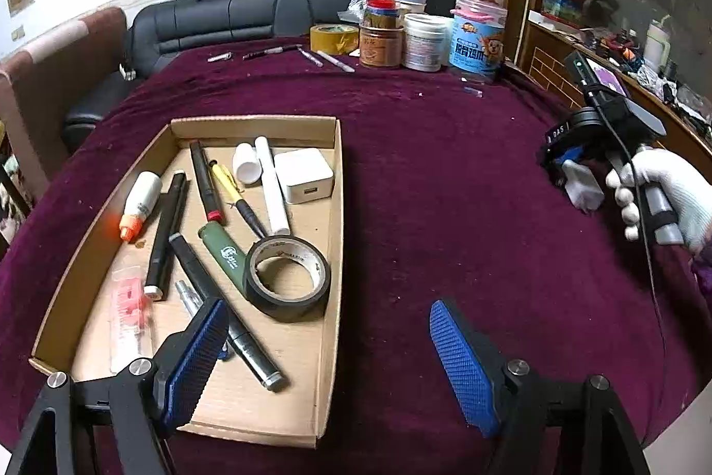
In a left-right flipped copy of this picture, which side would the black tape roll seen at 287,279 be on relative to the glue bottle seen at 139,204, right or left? left
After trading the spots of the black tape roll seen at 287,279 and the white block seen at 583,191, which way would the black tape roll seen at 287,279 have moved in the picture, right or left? right
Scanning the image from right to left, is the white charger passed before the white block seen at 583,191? no
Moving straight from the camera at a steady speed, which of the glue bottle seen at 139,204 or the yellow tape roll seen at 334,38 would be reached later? the yellow tape roll
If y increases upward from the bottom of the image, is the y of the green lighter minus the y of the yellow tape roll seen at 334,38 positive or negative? negative
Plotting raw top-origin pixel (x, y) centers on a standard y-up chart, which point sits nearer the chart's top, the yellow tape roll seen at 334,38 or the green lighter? the green lighter
